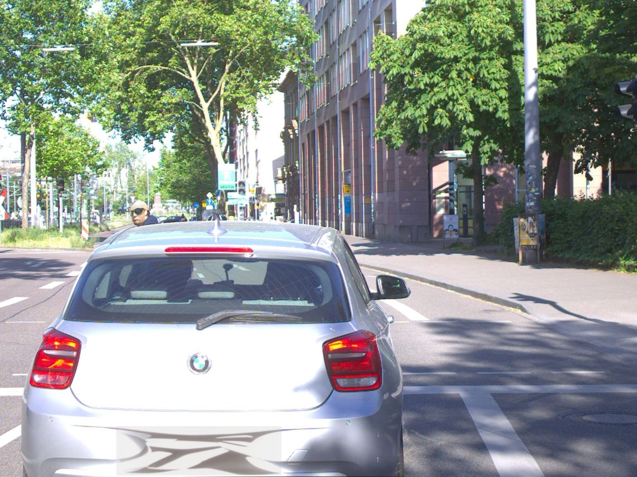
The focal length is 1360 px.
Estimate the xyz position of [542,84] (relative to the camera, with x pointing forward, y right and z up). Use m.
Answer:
(34.33, 5.62, 3.86)

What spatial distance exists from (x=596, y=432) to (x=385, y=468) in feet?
12.8

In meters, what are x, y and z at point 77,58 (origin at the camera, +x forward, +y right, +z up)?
(58.83, -10.42, 7.76)

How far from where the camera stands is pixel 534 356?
46.9 feet

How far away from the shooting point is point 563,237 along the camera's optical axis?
34493 millimetres

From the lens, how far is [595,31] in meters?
36.5

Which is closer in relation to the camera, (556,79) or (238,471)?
(238,471)

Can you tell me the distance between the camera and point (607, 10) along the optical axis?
31.0 meters

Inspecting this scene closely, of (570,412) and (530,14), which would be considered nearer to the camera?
(570,412)

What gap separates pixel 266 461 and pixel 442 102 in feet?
103

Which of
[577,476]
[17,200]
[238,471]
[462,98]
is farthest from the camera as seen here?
[17,200]

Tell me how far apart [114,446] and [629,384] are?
274 inches

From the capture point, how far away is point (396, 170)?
63.2 metres

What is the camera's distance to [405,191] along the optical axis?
6264 cm

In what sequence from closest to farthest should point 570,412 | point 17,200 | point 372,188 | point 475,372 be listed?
point 570,412 → point 475,372 → point 17,200 → point 372,188

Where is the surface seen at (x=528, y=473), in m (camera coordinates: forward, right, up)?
(7.78, 1.19, -1.33)

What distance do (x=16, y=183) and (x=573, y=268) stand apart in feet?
104

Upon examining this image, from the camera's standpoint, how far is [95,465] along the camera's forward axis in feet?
18.7

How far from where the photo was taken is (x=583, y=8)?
36.6 m

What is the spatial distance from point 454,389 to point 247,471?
229 inches

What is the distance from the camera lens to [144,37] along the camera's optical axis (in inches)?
3113

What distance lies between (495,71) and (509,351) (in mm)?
21998

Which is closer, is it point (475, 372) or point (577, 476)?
point (577, 476)
